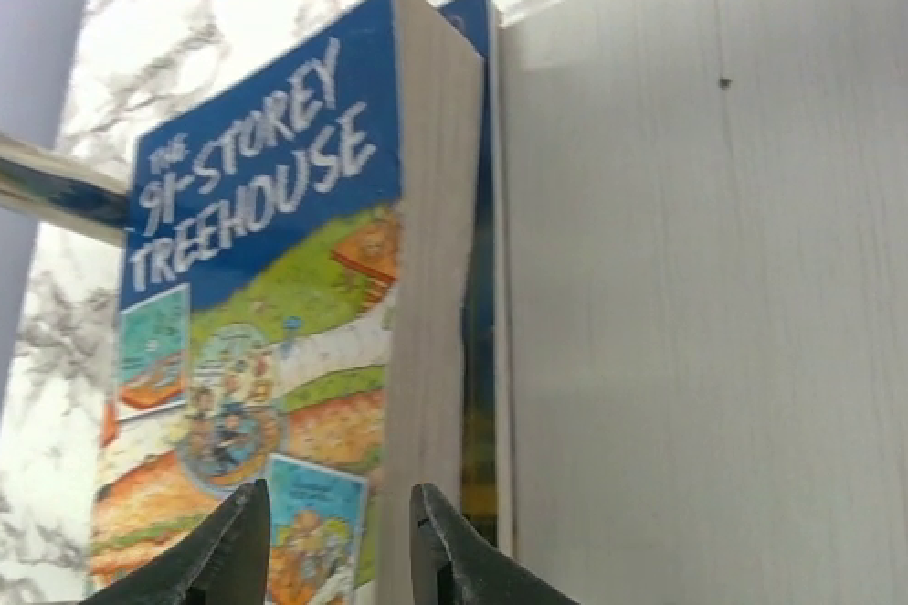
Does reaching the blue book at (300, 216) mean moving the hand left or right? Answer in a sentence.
With the gripper as reference, the blue book at (300, 216) sits to the left.
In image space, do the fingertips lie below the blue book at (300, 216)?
Yes.
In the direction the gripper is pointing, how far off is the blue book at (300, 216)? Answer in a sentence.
Looking down the gripper's axis, the fingertips are behind the blue book at (300, 216) by 3.2 inches.
